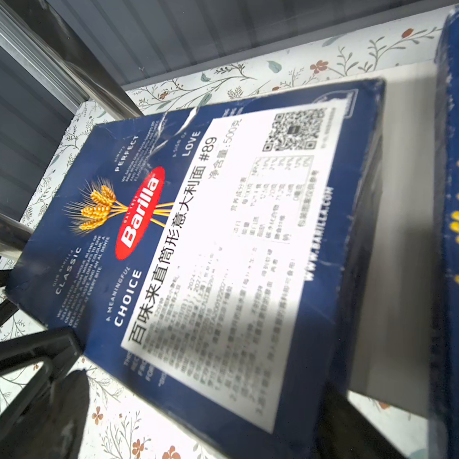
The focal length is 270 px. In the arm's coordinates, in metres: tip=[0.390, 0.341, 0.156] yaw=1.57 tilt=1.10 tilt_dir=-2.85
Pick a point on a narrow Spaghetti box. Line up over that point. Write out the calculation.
Narrow Spaghetti box: at (197, 254)
Spot straight below the gripper: (192, 386)
Gap right in the picture ≈ 0.004 m
Gap up in the picture ≈ 0.046 m
Picture right, in the arm's axes = (cos(yaw), sin(yaw)) = (cos(1.57), sin(1.57)) = (0.001, 1.000)
Picture up, in the arm's axes = (-sin(yaw), cos(yaw)) = (-1.000, 0.001)
Move = gap right × picture right + gap up × picture up = 0.004 × (0.001, 1.000) + 0.046 × (-1.000, 0.001) = (-0.046, 0.004) m
New position = tip + move = (0.390, 0.341) + (-0.046, 0.004) = (0.344, 0.345) m
Length of the move = √((-0.046)² + 0.004²) = 0.046 m
Lined up to begin with (within 0.02 m)? 0.046 ≥ 0.02, so no
